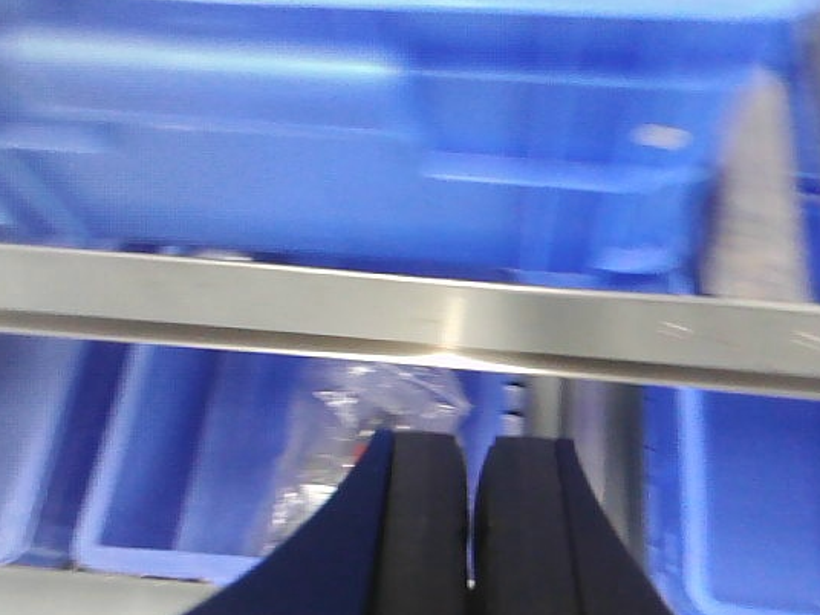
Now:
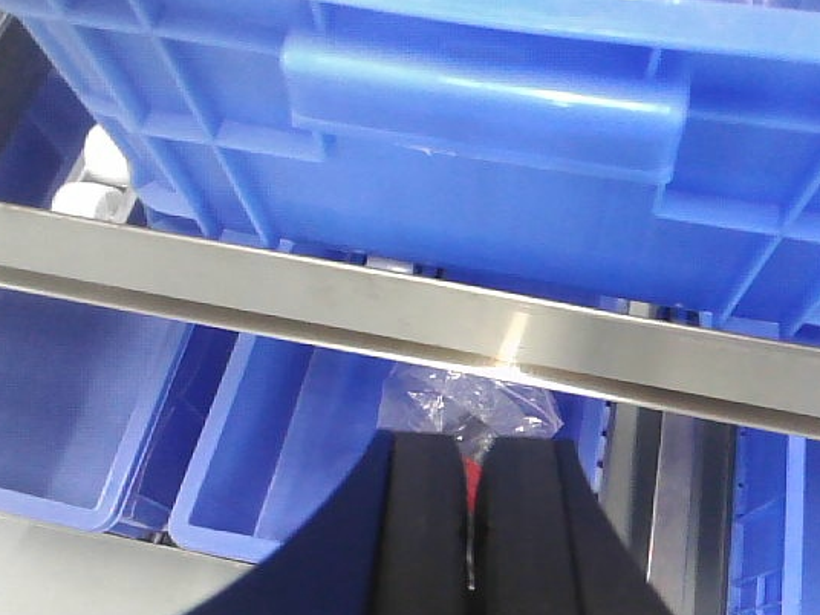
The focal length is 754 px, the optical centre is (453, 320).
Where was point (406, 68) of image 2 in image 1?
[136, 49]
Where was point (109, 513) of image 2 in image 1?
[15, 543]
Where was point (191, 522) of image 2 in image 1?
[102, 543]
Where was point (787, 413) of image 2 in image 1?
[605, 358]
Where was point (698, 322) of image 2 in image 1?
[519, 280]
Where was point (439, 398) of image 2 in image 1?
[349, 394]
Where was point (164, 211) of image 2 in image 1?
out of view
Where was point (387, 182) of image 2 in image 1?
[181, 169]
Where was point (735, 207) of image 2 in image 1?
[497, 162]
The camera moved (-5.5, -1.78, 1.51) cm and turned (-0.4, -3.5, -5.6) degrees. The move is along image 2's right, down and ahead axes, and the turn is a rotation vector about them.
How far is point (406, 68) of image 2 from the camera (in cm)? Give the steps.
Match in image 1: (136, 49)
Lens distortion: small
Without the rotation = (136, 49) rotated by (0.4, 3.5, 5.6) degrees = (215, 22)
Disparity in x = 215 - 406 = -191 px
Pixels from centre = 215 - 453 = -238 px
Depth = (focal length * move right - pixels from centre * move ahead) / disparity = (754 * (-5.5) - (-238) * 1.51) / (-191) = (-4147 - (-359.38)) / (-191) = -3787.62 / (-191) = 19.8 cm
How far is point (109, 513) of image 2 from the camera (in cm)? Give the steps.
Match in image 1: (15, 543)
Lens distortion: small
Without the rotation = (15, 543) rotated by (0.4, 3.5, 5.6) degrees = (57, 490)
Disparity in x = 57 - 109 = -52 px
Pixels from centre = 57 - 453 = -396 px
Depth = (focal length * move right - pixels from centre * move ahead) / disparity = (754 * (-5.5) - (-396) * 1.51) / (-52) = (-4147 - (-597.96)) / (-52) = -3549.04 / (-52) = 68.3 cm
